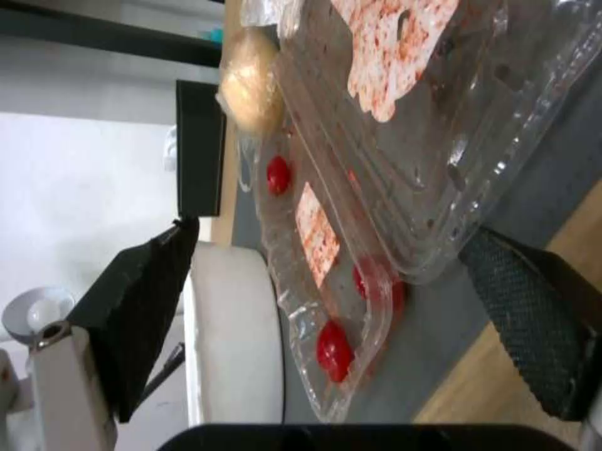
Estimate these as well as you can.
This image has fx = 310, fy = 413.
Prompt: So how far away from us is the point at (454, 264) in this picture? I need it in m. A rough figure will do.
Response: 0.13 m

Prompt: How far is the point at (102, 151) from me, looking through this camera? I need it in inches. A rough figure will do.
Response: 28 in

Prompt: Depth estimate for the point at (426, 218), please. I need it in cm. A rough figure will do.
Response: 15 cm

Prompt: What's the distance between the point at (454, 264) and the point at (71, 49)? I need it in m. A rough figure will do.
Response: 1.00 m

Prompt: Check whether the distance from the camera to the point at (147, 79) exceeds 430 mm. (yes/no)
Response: yes

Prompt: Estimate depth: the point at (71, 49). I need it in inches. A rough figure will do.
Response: 31 in

